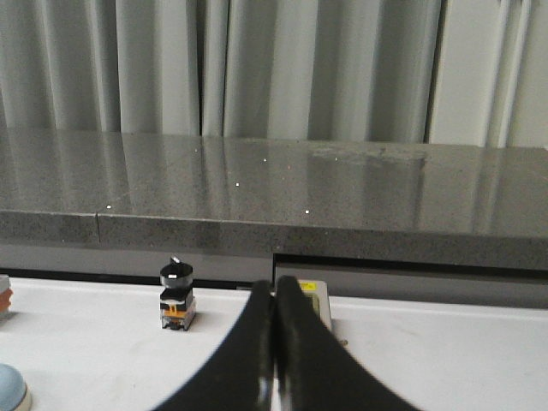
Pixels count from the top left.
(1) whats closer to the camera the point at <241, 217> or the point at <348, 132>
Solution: the point at <241, 217>
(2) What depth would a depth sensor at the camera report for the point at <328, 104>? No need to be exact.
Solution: 1.16 m
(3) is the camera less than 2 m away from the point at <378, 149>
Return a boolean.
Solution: true
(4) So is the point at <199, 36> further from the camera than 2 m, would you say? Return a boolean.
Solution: false
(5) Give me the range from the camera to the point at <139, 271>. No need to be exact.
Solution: 0.56 m
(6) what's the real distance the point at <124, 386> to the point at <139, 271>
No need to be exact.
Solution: 0.20 m
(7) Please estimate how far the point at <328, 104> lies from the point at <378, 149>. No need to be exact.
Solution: 0.23 m
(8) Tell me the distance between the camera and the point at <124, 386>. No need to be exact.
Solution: 0.38 m
